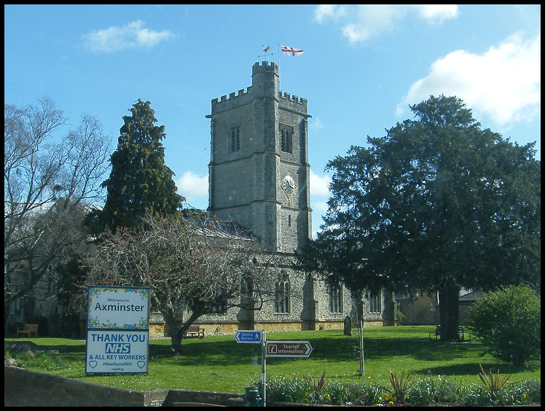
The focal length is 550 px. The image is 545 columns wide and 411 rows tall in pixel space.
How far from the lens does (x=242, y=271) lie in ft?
78.9

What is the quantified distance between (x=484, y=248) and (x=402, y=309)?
42238mm

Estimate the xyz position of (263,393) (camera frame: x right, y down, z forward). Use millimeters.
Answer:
(-179, 3676, 10719)

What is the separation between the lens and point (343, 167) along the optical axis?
97.6 feet

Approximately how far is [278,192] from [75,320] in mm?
23466

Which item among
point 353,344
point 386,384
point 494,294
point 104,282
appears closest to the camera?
point 386,384

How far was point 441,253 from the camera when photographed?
24.6 meters

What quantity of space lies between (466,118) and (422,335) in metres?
15.0

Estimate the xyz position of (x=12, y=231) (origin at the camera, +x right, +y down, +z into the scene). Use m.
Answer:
(-11.76, 1.19, 24.84)

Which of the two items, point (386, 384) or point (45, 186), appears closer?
point (386, 384)

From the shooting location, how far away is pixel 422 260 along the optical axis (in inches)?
1006

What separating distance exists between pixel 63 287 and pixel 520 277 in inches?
903

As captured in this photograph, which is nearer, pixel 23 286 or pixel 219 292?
pixel 219 292

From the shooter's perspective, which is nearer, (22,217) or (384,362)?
(384,362)

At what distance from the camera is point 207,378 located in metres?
15.9

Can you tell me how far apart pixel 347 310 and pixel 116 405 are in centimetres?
4564

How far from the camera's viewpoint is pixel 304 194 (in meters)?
56.7

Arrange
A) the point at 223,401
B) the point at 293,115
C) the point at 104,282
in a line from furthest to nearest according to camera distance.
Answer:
the point at 293,115, the point at 104,282, the point at 223,401

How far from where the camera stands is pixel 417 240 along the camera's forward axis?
1027 inches

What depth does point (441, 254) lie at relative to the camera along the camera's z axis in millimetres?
24516

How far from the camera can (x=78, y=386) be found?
12469 millimetres

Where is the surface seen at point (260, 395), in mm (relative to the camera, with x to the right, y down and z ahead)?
(-237, 3767, 10906)

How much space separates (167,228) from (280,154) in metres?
31.7
